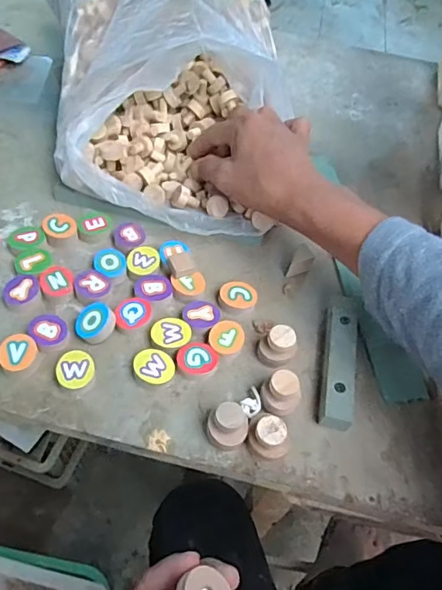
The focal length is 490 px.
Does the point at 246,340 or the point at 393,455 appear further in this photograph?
the point at 246,340

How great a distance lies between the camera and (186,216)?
1.421 ft

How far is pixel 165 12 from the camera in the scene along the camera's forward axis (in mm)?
428

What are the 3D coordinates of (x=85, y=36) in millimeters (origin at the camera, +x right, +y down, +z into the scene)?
(-130, -246, 473)

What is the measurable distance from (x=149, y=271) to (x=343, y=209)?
0.161 meters

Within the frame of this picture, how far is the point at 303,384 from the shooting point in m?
0.372

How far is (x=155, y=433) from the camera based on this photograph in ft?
1.109

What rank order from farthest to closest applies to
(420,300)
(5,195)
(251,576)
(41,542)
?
(41,542) > (251,576) > (5,195) > (420,300)

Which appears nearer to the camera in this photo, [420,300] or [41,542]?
[420,300]

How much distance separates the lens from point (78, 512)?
98.6 cm

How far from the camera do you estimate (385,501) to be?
33.0cm

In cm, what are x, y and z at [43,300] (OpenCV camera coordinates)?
(-14.3, 0.4, 39.0)

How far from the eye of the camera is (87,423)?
13.20 inches

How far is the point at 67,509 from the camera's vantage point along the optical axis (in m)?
0.976

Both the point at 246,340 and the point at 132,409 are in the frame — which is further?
the point at 246,340

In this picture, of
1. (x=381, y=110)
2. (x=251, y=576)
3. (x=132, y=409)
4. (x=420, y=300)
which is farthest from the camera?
(x=381, y=110)

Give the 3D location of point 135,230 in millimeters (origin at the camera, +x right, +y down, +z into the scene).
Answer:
(-76, -56, 430)

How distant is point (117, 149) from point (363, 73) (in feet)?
1.290

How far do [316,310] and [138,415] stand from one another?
0.173 meters

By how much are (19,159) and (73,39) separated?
125mm

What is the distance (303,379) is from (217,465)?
0.309 feet

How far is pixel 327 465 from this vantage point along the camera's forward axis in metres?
0.340

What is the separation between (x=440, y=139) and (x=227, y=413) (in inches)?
17.36
